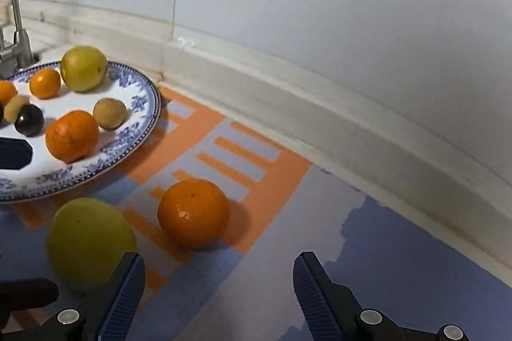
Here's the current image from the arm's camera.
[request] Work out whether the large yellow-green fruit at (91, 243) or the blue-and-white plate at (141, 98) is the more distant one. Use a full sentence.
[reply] Out of the large yellow-green fruit at (91, 243) and the blue-and-white plate at (141, 98), the one further from the camera is the blue-and-white plate.
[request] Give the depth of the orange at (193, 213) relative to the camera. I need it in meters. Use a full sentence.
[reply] The orange at (193, 213) appears at a camera distance of 0.157 meters.
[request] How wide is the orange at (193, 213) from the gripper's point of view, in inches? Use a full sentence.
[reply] The real width of the orange at (193, 213) is roughly 1.6 inches.
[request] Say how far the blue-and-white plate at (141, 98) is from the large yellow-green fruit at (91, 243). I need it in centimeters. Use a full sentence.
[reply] The distance of the blue-and-white plate at (141, 98) from the large yellow-green fruit at (91, 243) is about 17.3 centimeters.
